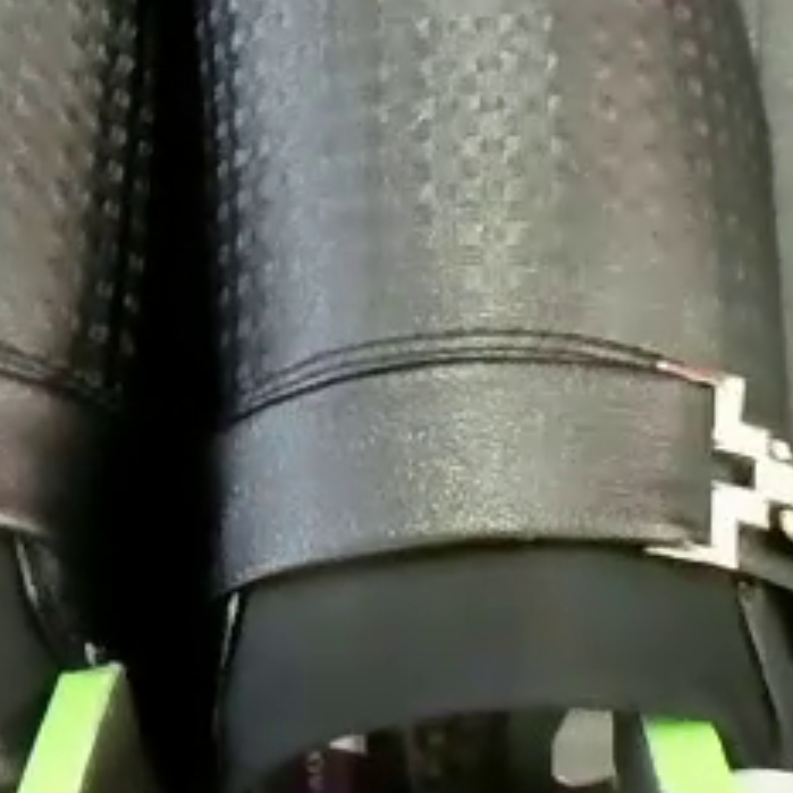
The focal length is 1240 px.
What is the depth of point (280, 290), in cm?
14.8
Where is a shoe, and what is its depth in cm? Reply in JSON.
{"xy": [498, 263], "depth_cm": 13.9}
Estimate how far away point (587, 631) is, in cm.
12.4
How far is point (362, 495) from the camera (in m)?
0.133
